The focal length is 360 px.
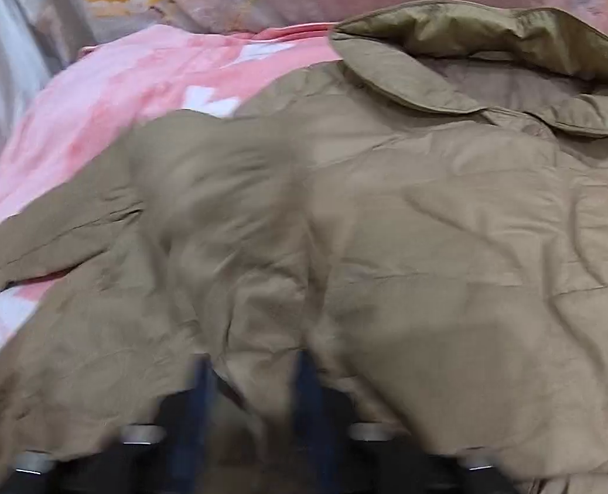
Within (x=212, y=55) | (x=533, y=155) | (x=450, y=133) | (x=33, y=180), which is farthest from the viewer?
(x=212, y=55)

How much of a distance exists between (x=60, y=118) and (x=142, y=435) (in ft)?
1.74

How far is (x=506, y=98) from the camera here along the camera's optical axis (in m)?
0.22

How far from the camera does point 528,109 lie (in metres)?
0.21

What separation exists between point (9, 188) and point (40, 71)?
26.1 cm

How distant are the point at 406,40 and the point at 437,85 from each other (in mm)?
63

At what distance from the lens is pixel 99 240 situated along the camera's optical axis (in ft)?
0.79

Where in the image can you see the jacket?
(485, 246)

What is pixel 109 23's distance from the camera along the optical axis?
51.4 cm

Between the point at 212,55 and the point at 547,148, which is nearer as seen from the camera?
the point at 547,148

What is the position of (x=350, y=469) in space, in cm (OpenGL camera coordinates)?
(1.1, -4.7, -6.7)

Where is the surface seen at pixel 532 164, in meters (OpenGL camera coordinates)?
(0.126, 0.047, -0.167)

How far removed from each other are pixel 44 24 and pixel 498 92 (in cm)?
68.9

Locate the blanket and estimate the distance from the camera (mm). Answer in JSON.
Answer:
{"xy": [110, 117], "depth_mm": 403}

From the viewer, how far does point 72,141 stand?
1.314ft

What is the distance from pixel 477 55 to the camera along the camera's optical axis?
24.3cm

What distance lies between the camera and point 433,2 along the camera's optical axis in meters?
0.22

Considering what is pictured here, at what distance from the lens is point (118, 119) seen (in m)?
0.40

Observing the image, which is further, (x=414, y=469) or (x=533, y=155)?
(x=533, y=155)
